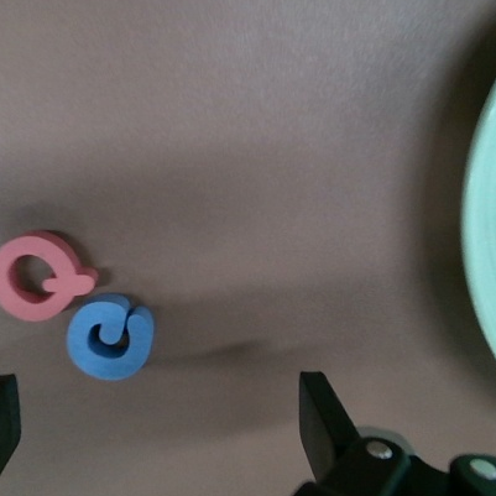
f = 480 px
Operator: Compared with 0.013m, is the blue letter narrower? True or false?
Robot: False.
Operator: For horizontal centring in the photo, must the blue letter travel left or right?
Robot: right
